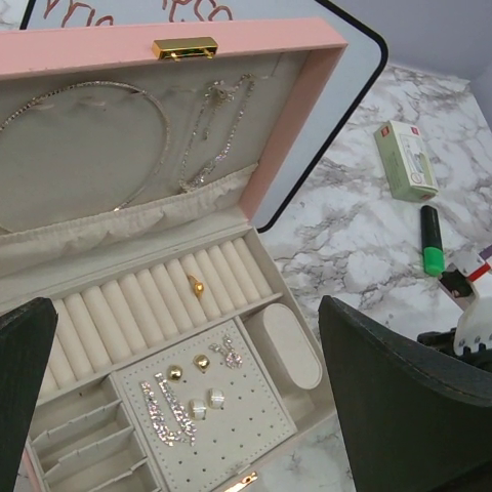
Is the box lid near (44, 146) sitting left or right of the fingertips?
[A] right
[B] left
B

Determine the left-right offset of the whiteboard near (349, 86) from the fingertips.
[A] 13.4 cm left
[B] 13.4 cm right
B

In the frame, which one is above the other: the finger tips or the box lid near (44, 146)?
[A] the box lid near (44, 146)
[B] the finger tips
A

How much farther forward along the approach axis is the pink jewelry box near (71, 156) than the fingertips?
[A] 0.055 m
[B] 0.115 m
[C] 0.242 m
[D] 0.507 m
B

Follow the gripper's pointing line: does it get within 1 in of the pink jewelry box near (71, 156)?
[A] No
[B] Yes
A

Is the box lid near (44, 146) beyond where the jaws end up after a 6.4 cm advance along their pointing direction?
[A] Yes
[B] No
A

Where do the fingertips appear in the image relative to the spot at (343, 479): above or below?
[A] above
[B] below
A

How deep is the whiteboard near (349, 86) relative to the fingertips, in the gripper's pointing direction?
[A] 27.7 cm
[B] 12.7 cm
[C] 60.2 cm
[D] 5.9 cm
A

